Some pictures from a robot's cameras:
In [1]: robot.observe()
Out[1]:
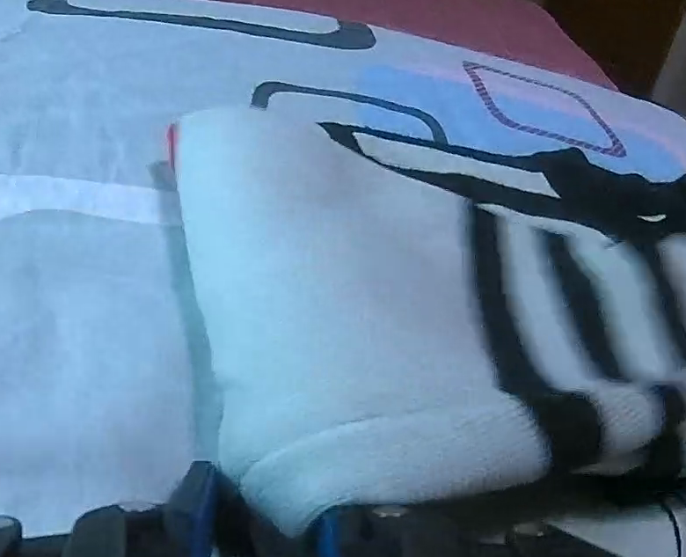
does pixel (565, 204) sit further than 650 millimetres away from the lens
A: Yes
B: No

B

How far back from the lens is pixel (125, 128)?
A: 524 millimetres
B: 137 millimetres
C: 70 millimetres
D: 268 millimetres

D

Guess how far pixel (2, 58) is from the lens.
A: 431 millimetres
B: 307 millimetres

B

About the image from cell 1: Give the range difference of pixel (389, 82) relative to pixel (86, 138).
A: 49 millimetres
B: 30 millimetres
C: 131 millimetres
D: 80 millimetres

C

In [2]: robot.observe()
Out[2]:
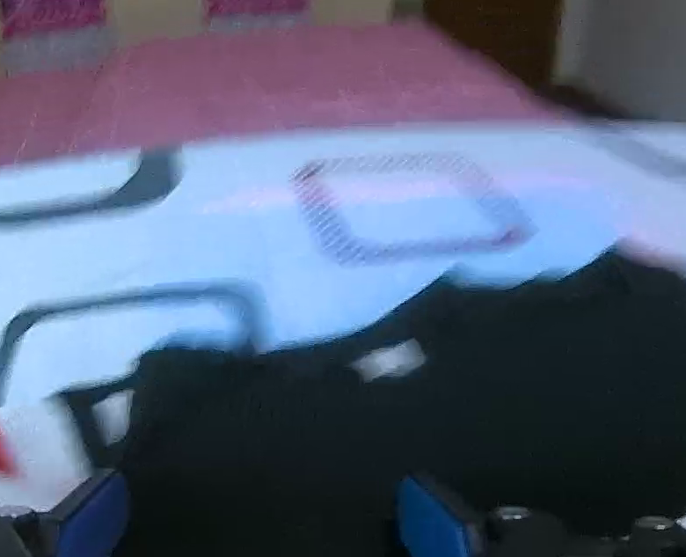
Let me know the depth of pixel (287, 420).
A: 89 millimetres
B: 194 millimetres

B

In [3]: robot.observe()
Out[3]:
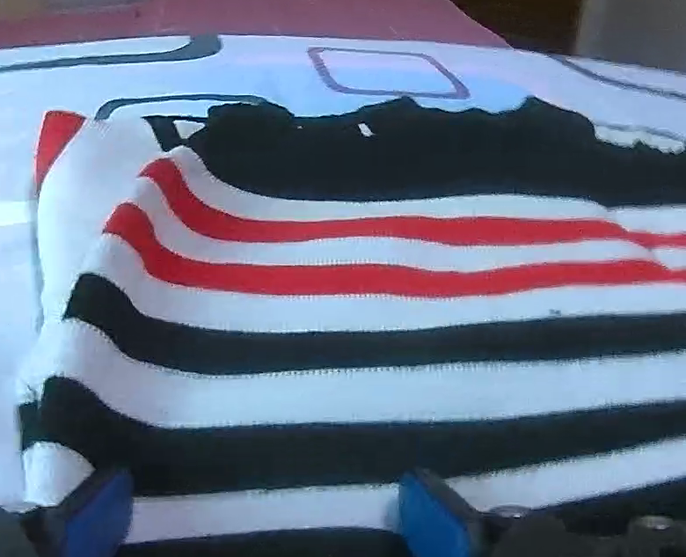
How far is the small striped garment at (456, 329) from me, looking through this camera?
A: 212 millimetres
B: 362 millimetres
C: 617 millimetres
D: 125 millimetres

A

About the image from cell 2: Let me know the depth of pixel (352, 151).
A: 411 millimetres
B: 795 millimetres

A

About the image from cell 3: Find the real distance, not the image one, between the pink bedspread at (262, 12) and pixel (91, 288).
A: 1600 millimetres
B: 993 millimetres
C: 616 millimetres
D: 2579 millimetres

A

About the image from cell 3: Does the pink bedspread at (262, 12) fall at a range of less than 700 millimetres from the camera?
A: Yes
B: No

B

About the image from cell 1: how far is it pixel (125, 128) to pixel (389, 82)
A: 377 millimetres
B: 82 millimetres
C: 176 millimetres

C

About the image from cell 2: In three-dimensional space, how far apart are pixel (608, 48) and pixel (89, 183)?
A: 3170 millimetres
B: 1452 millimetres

A

